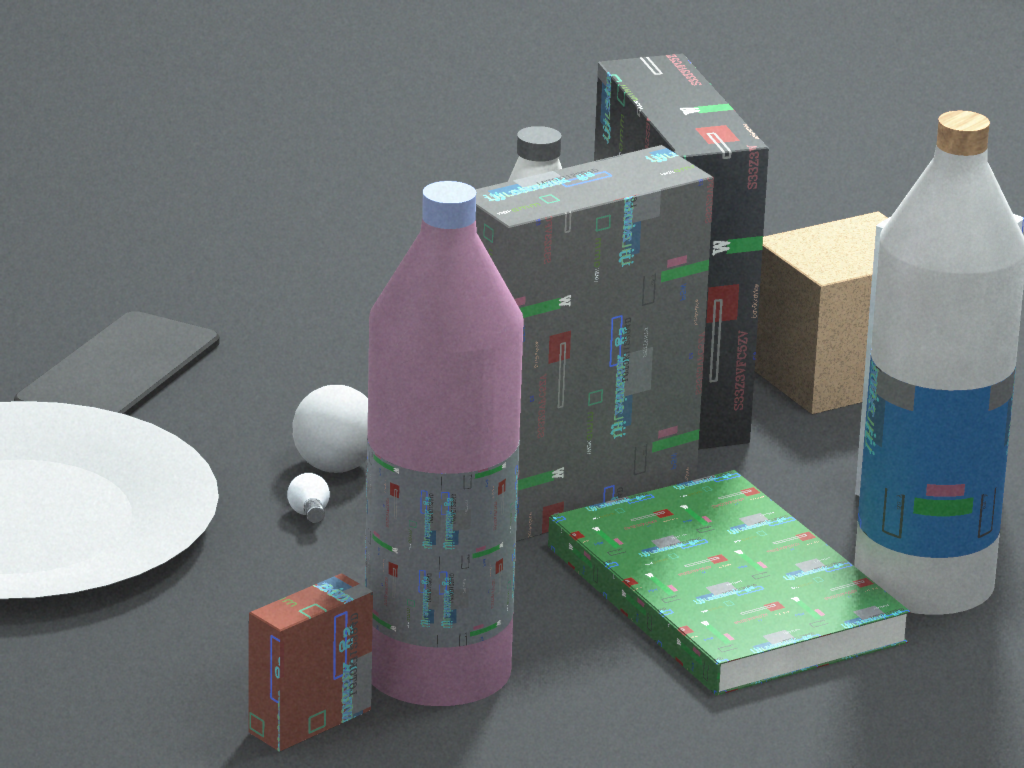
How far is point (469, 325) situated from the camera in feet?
7.505

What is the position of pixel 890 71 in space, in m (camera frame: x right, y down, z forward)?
(0.304, -0.251, 3.274)

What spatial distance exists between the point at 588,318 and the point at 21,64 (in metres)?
0.858

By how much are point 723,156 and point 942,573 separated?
0.308 meters

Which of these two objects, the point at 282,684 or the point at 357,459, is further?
the point at 357,459

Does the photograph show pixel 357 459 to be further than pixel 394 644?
Yes

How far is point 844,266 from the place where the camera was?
107.05 inches

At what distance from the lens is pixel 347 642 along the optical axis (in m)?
2.347

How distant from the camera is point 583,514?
8.391 ft

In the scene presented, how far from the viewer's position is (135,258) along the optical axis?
2921 mm

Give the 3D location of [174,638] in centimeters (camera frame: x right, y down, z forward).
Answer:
(-20.3, 15.3, 245.1)

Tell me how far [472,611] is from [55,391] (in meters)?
0.465

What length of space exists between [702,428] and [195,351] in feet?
1.172

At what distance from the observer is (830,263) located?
2.723 m

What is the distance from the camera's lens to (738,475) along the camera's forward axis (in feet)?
8.562

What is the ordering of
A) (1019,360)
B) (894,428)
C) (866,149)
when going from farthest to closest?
(866,149) → (1019,360) → (894,428)

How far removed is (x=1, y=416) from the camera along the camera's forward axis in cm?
266.6
